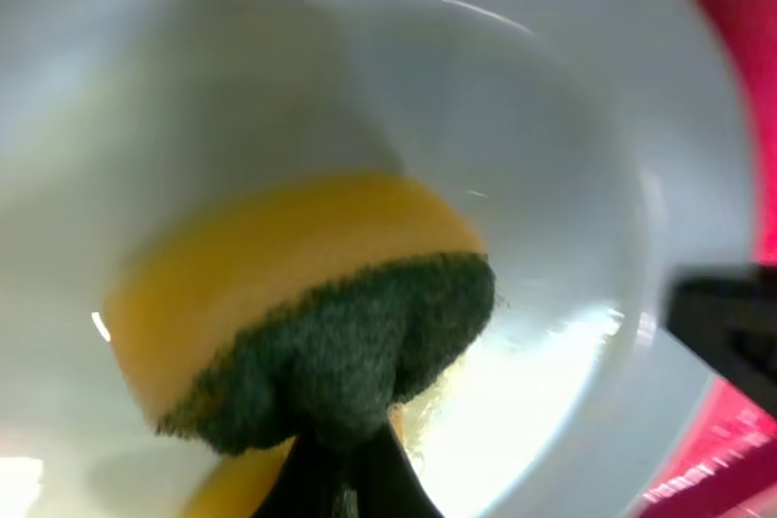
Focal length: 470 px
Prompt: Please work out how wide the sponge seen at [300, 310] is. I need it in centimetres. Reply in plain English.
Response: The real width of the sponge seen at [300, 310] is roughly 4.6cm.

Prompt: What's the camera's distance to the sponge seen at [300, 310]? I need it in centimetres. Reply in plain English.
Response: The sponge seen at [300, 310] is at a depth of 7.7cm.

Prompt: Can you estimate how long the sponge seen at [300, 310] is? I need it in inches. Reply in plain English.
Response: The object referred to as the sponge seen at [300, 310] is roughly 2.9in long.

